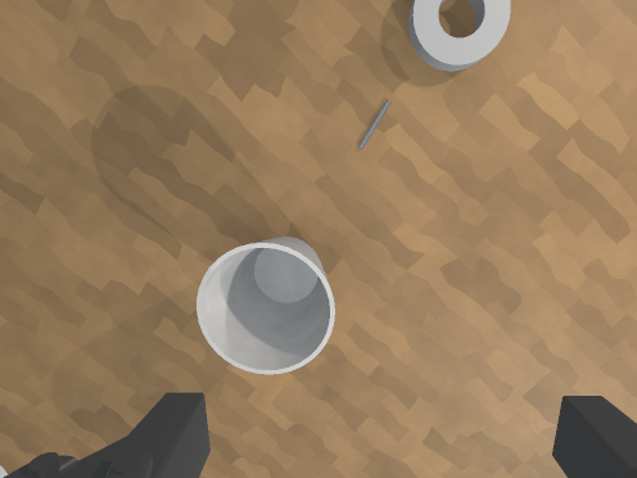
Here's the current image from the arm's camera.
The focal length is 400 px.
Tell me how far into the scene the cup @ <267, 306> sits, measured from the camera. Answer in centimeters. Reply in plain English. The distance between the lens and the cup @ <267, 306> is 33.3 centimeters.
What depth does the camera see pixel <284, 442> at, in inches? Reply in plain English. Pixel <284, 442> has a depth from the camera of 14.8 inches.
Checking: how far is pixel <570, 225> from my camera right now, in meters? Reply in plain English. In camera coordinates, pixel <570, 225> has a depth of 0.325 meters.
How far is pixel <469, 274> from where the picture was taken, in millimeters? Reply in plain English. In this image, the depth of pixel <469, 274> is roughly 337 millimeters.
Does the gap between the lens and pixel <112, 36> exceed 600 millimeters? no
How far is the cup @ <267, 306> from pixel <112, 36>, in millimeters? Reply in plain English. In the real scene, the cup @ <267, 306> and pixel <112, 36> are separated by 240 millimeters, point to point.
